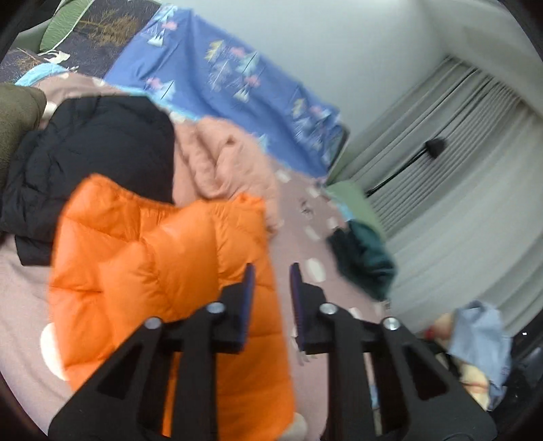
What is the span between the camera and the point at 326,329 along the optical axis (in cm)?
7.1

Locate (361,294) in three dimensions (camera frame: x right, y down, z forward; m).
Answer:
(0.297, 0.258, 0.602)

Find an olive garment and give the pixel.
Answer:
(17, 119)

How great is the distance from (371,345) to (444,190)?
1.452 metres

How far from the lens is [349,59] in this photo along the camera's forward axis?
1.132 meters

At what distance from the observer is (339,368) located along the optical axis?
48 mm

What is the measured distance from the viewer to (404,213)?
1.210 metres

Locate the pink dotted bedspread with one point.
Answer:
(20, 295)

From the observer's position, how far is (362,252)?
57.5 centimetres

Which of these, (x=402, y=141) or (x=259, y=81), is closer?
(x=259, y=81)

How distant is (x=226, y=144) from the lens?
36.0cm

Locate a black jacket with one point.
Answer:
[92,159]

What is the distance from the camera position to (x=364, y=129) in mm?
1642

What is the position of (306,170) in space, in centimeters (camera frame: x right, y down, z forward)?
(24.2, -31.1, 139.5)

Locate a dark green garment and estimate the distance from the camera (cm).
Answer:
(363, 258), 56.6 cm

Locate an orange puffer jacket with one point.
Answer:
[163, 265]

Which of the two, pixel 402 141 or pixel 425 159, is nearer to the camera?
pixel 425 159

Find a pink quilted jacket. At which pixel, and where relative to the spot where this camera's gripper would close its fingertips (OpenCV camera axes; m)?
(224, 159), offset (-0.080, -0.131, 0.215)

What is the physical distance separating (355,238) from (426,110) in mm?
1465

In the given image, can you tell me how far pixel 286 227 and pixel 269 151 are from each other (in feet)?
2.394

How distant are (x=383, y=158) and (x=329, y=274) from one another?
1.300 meters

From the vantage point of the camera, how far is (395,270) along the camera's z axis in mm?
597

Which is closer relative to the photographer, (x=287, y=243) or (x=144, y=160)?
(x=144, y=160)
